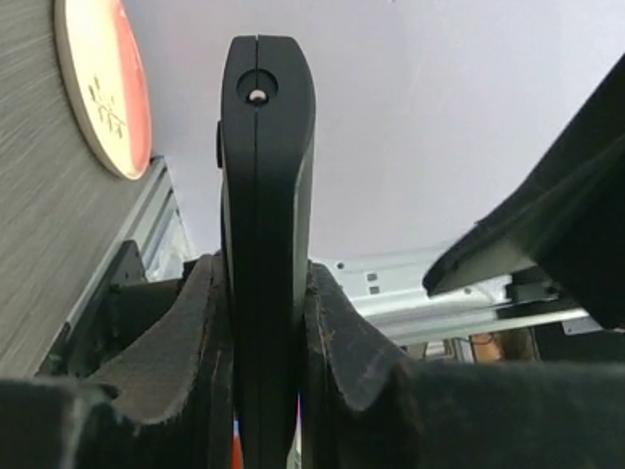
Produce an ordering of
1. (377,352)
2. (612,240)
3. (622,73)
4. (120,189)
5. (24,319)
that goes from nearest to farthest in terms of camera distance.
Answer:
(377,352), (622,73), (612,240), (24,319), (120,189)

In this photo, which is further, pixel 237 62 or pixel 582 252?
pixel 582 252

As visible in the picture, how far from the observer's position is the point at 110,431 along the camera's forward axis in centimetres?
3.9

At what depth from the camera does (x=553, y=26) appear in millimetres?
720

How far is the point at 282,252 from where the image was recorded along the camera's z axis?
93 mm

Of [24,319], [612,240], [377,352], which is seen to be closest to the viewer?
[377,352]

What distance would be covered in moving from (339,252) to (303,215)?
75.4cm

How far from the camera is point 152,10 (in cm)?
68.3

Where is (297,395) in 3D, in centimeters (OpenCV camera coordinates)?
(-0.3, 2.9, 11.5)

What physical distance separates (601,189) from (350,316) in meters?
0.16

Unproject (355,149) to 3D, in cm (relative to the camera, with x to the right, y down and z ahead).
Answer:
(5.2, -10.6, 78.0)

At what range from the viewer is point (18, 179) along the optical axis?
0.40m

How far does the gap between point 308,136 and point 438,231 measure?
0.77m

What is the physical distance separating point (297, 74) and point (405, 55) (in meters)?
0.67

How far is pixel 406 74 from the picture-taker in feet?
2.43

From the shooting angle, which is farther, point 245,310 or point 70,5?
point 70,5

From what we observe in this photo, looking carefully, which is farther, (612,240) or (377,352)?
(612,240)

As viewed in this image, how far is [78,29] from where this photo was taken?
521 mm

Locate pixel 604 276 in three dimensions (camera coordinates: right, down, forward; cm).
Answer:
(10.5, 1.5, 23.3)

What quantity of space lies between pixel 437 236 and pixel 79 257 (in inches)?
19.55

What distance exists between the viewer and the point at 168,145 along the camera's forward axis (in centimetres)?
76.3

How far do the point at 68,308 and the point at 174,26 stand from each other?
1.250 ft

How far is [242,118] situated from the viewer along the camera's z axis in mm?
87
